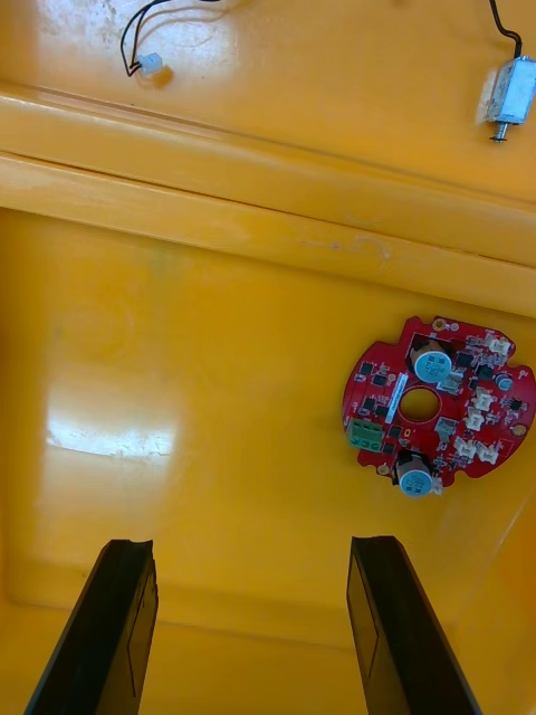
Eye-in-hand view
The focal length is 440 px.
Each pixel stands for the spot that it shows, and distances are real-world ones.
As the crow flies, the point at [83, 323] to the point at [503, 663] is 29.9 cm.
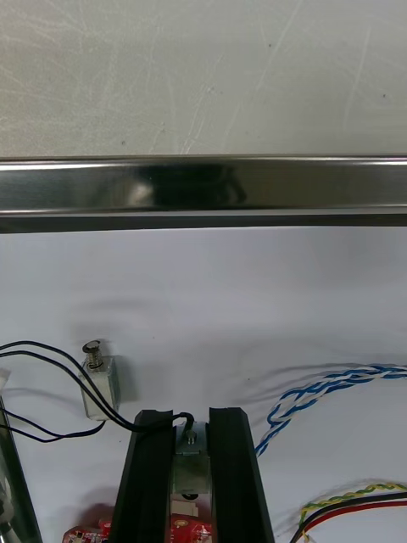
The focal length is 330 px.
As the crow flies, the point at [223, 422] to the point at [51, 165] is 8.3 cm.
